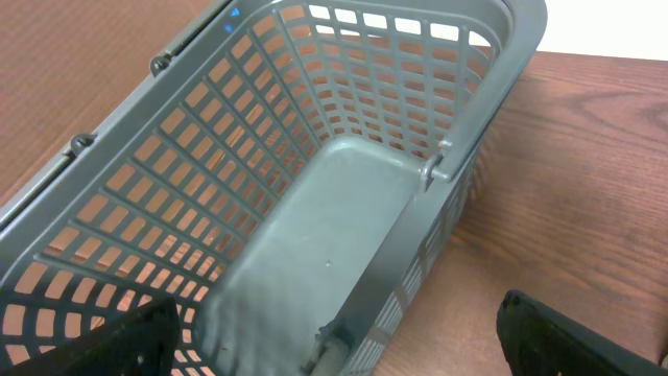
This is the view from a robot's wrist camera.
please estimate depth for the spot at (352, 214)
Roughly is fine. Reply in plain English.
=> Its depth is about 47 cm.
I want to know how far the spot at (14, 84) is from the camera. Roughly is fine. Reply in plain English.
=> It's roughly 37 cm from the lens.
Distance of the spot at (342, 229) from camera < 34 cm?
=> No.
Give the depth of the spot at (626, 287) relative to the camera. Roughly is fine. Reply in plain English.
=> That's 35 cm.
What is the distance between the camera and the spot at (428, 100)? Roughly is fine. Reply in plain English.
=> The depth is 36 cm.
